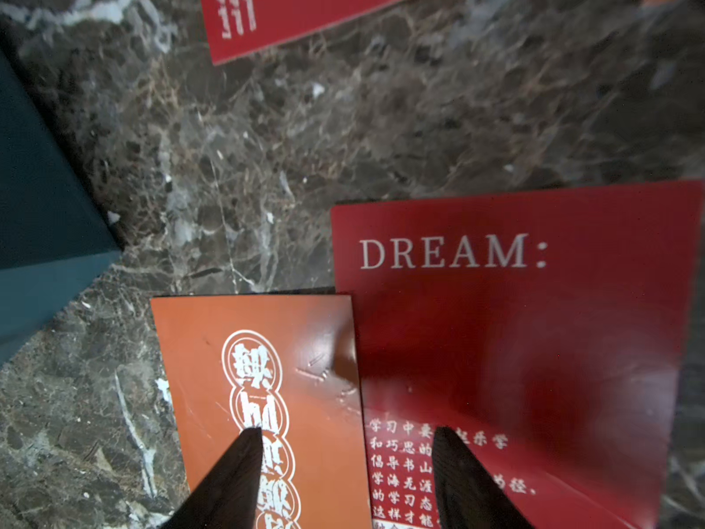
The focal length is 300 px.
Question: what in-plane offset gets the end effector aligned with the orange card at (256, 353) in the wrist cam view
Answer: Shift 4 centimeters left and 0 centimeters up.

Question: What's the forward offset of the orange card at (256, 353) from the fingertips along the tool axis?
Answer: 4 centimeters along the approach axis.

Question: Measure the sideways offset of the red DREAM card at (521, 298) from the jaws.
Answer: About 6 centimeters right.

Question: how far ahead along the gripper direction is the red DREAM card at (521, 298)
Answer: I'd say 2 centimeters.

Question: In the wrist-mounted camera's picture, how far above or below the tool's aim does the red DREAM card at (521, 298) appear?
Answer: Moving 4 centimeters up aligns it.

